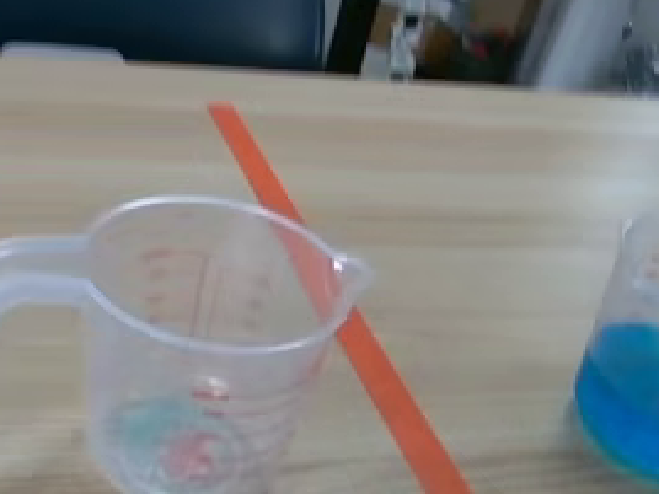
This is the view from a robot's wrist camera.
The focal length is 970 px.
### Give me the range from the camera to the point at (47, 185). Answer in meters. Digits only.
0.506

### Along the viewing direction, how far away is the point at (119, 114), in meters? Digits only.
0.604

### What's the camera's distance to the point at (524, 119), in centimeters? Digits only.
76.8

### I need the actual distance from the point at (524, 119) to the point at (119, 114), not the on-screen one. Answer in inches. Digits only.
12.8

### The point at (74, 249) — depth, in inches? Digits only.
12.3

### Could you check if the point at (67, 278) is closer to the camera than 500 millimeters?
yes

